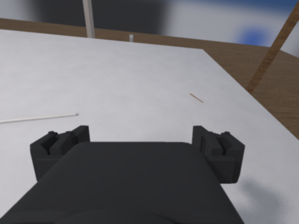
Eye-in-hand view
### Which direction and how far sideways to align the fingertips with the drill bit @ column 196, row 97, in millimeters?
right 161

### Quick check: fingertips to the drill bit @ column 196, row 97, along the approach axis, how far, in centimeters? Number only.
35.3

